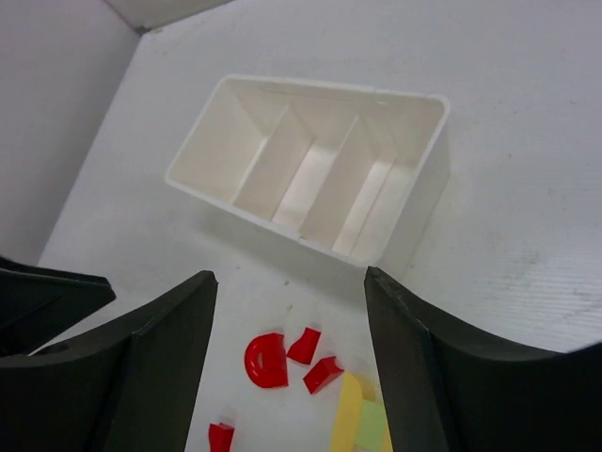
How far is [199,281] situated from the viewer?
0.429 feet

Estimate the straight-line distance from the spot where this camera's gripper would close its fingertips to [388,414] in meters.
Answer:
0.061

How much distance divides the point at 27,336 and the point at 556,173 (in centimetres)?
41.3

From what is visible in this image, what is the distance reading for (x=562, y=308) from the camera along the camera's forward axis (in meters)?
0.265

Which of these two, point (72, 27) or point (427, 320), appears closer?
point (427, 320)

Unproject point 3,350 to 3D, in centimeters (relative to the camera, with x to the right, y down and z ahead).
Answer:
(-19.6, 8.0, 24.0)

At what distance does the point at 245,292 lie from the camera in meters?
0.406

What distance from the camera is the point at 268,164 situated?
387mm

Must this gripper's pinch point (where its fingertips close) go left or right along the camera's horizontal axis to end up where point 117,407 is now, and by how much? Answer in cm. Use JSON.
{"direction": "left", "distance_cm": 3.1}

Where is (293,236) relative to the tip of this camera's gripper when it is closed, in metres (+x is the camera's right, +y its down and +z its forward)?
(-0.002, -0.013, 0.136)

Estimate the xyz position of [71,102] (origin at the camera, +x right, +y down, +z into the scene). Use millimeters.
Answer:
(-475, -259, 753)

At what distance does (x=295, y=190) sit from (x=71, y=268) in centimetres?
42.1

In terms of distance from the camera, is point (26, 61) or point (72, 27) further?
point (72, 27)

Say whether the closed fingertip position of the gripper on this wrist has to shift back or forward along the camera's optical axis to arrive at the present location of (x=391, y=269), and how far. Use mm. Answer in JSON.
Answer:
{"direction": "forward", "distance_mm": 142}

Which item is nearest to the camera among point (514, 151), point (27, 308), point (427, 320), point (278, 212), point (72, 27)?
point (427, 320)

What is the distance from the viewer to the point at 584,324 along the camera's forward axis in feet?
0.839

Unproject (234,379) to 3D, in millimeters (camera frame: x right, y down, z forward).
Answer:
(-69, 151, 373)

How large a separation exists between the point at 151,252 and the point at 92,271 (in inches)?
5.06

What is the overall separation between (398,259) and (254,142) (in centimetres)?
25.6

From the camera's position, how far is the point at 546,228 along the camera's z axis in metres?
0.289

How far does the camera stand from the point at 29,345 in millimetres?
248

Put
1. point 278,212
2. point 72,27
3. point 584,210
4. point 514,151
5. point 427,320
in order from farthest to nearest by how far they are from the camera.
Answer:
1. point 72,27
2. point 278,212
3. point 514,151
4. point 584,210
5. point 427,320

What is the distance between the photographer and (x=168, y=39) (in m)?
0.732

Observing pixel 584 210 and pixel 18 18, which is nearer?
pixel 584 210

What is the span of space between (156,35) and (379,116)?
65.4 centimetres

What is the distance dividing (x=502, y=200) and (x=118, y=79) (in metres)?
0.846

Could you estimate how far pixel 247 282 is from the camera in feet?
1.348
